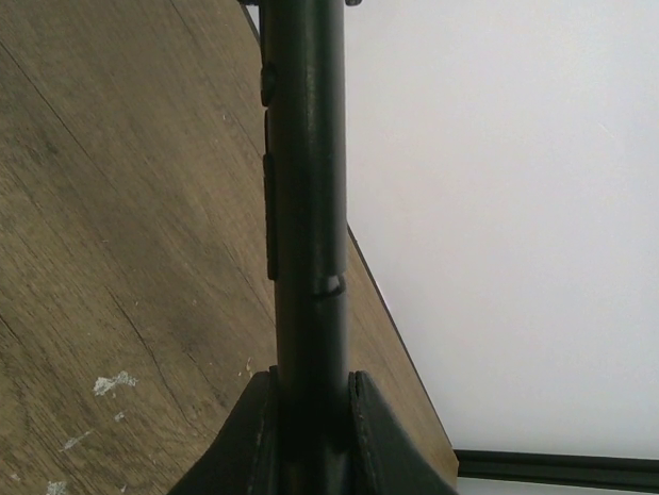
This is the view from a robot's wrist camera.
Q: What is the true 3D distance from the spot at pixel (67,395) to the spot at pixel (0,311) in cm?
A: about 4.6 centimetres
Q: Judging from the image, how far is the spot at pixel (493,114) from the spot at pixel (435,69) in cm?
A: about 6.6 centimetres
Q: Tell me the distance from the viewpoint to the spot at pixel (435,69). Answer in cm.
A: about 37.2 centimetres
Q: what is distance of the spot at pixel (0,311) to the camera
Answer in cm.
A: about 16.5 centimetres
